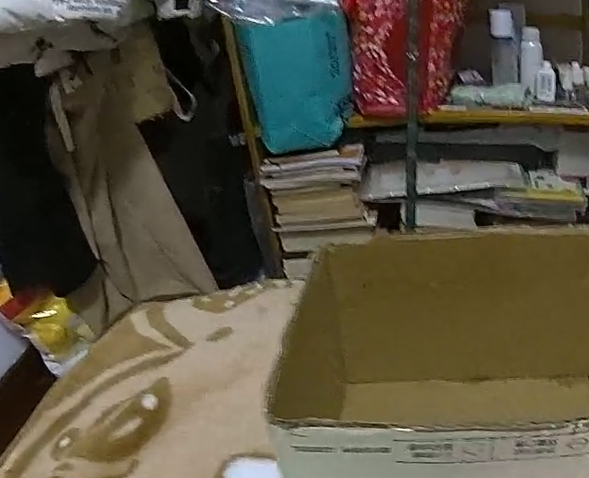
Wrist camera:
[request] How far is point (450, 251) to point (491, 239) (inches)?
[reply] 1.0 inches
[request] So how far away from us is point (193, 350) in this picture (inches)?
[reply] Roughly 16.6 inches from the viewpoint.
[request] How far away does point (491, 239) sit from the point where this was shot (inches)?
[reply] Estimated at 11.1 inches.
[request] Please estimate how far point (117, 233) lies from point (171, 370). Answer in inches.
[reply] Straight line: 26.8 inches.
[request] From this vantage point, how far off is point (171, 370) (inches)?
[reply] Looks like 16.0 inches.
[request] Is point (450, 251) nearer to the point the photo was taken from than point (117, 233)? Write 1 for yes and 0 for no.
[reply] 1
